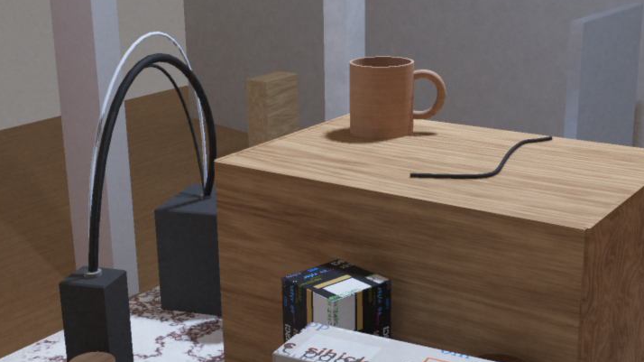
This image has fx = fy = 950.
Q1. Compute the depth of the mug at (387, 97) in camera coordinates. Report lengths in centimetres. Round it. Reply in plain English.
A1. The range from the camera to the mug at (387, 97) is 107cm.

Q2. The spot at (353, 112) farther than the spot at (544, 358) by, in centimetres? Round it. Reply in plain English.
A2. The distance from the camera to the spot at (353, 112) minus the distance to the spot at (544, 358) comes out to 26cm.

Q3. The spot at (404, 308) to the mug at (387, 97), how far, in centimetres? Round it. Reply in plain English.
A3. In the real scene, the spot at (404, 308) and the mug at (387, 97) are separated by 27cm, point to point.

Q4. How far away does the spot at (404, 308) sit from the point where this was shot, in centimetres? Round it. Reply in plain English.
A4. From where the picture was taken, the spot at (404, 308) is about 90cm away.

